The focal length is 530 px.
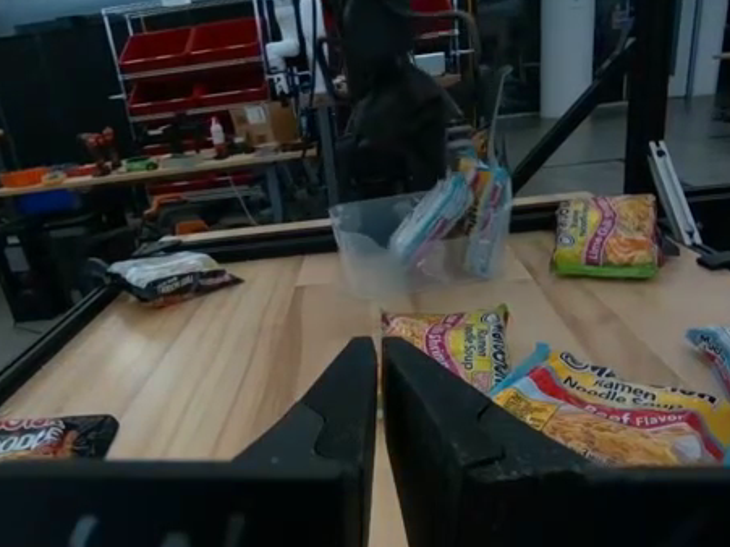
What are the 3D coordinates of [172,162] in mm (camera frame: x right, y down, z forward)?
(-1093, -628, 2910)

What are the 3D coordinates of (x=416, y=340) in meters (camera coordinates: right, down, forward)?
(0.040, 0.053, 0.418)

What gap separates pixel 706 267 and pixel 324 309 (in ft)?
1.374

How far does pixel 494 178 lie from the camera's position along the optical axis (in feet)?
1.840

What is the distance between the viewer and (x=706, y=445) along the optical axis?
0.306 m

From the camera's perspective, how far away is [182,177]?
2.718m

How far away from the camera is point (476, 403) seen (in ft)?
0.242

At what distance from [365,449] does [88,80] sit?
4.228 meters

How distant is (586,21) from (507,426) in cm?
514.8

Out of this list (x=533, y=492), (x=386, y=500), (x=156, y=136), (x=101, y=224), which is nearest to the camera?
(x=533, y=492)

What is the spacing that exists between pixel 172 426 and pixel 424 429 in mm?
368

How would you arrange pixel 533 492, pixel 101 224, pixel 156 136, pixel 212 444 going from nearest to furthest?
pixel 533 492, pixel 212 444, pixel 101 224, pixel 156 136

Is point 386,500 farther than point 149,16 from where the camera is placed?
No

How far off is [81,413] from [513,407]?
34.3 centimetres

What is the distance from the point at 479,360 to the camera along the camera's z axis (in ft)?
1.301

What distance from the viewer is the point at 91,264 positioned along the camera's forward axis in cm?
70.9

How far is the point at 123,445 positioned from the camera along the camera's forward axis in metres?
0.377

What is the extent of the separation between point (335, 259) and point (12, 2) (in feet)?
14.561

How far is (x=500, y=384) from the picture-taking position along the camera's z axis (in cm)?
36.2

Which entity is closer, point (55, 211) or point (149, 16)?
point (55, 211)

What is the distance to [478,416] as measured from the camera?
0.070 metres

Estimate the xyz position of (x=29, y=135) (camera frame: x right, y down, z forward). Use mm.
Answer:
(-2388, -986, 3585)

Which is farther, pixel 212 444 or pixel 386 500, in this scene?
pixel 212 444
